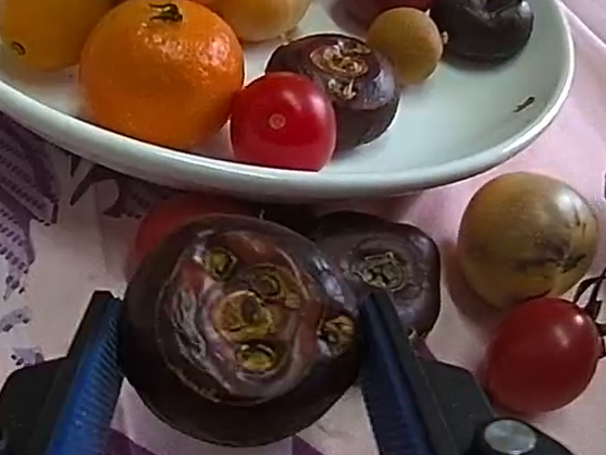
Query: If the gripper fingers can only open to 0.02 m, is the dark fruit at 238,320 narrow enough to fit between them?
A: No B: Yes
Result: A: No
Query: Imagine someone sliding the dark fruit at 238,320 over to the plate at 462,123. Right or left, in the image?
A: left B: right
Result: B: right
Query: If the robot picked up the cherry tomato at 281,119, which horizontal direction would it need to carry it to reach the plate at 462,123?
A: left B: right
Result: B: right
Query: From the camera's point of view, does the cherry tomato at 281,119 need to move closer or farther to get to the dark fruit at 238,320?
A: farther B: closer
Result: B: closer
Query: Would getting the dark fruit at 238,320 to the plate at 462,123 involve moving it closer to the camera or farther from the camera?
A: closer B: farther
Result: B: farther
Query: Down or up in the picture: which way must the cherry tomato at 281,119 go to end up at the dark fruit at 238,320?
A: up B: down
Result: B: down
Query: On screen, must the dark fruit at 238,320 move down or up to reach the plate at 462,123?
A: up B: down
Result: A: up
